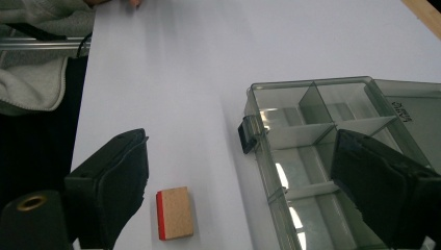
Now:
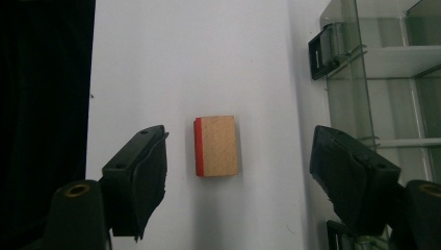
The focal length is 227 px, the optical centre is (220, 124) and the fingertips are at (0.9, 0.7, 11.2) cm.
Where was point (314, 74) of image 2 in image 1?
[244, 149]
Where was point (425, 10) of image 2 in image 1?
[308, 103]
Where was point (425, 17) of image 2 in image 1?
[311, 106]
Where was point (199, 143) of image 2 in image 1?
[160, 211]
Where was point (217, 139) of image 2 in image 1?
[175, 206]
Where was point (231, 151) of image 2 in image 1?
[186, 214]
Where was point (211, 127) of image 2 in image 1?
[170, 197]
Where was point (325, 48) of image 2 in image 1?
[246, 131]
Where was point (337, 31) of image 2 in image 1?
[250, 121]
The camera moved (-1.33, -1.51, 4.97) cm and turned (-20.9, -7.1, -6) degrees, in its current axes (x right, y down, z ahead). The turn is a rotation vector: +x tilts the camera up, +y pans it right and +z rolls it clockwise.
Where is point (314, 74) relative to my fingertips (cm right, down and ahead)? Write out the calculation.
In image 1: (244, 149)
Lens distortion: small
Corrected for the turn = (244, 149) rotated by (20.9, 7.1, 6) degrees = (276, 69)
Shift in x = 276 - 314 = -38 px
Pixels from centre = 276 - 220 = 56 px
Depth = (focal length × move right - pixels from centre × move ahead) / shift = (227 × (-1.33) - 56 × 4.97) / (-38) = (-301.91 - 278.32) / (-38) = -580.23 / (-38) = 15.3 cm
Right of the camera = (x - centre x) × depth / focal length = (314 - 220) × 15.3 / 227 = 6.3 cm
Down from the camera = (y - centre y) × depth / focal length = (74 - 124) × 15.3 / 227 = -3.4 cm
Offset = (right, down, depth) - fingertips = (6.3, -3.4, 15.3) - (0.9, 0.7, 11.2) = (5.4, -4.1, 4.1) cm
Is that point where the fingertips would close? no
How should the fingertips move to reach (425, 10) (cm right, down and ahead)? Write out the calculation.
In image 1: (308, 103)
Lens distortion: small
Corrected for the turn = (308, 103) rotated by (20.9, 7.1, 6) degrees = (361, 21)
Shift in x = 361 - 425 = -64 px
Pixels from centre = 361 - 220 = 141 px
Depth = (focal length × move right - pixels from centre × move ahead) / shift = (227 × (-1.33) - 141 × 4.97) / (-64) = (-301.91 - 700.77) / (-64) = -1002.68 / (-64) = 15.7 cm
Right of the camera = (x - centre x) × depth / focal length = (425 - 220) × 15.7 / 227 = 14.2 cm
Down from the camera = (y - centre y) × depth / focal length = (10 - 124) × 15.7 / 227 = -7.9 cm
Offset = (right, down, depth) - fingertips = (14.2, -7.9, 15.7) - (0.9, 0.7, 11.2) = (13.3, -8.6, 4.5) cm
Is that point where the fingertips would close? no
